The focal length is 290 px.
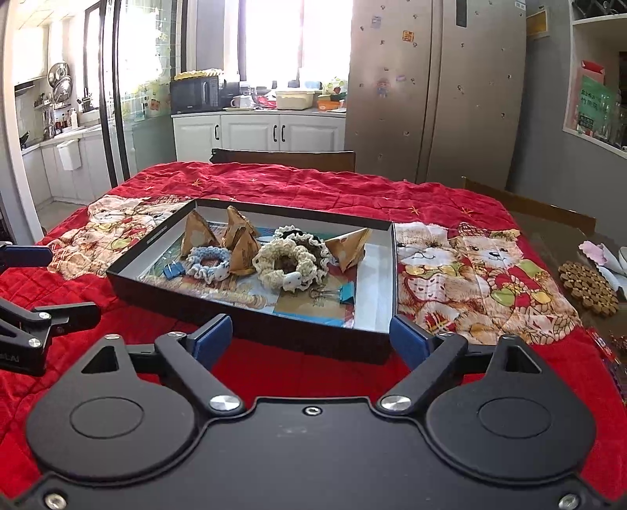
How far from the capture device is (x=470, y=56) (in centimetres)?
103.6

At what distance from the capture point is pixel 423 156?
135.6 centimetres

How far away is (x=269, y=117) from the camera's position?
1.79 meters

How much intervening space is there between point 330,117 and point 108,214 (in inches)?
60.29

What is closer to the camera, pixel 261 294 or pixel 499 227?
pixel 261 294

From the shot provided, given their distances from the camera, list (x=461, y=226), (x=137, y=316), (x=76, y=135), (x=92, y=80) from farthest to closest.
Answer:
(x=92, y=80) > (x=76, y=135) > (x=461, y=226) > (x=137, y=316)

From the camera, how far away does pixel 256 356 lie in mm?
252

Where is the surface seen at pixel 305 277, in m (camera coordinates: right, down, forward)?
(-0.006, 0.034, 0.318)

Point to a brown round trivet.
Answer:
(588, 288)

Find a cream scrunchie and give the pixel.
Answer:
(284, 263)

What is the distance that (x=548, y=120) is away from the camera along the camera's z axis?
925 mm

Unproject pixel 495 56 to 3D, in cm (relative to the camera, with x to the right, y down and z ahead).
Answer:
(90.5, -93.4, 99.1)

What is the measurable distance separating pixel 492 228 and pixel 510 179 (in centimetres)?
119.2

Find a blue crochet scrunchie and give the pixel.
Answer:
[208, 262]

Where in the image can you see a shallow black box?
(251, 320)

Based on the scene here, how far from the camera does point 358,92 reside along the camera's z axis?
128.2 cm

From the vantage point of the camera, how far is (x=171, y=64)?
1.88m

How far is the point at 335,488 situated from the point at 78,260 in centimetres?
49.4

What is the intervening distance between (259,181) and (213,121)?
158.0 centimetres

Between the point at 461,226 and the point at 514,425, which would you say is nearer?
the point at 514,425

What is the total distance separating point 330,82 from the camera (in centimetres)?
180.5
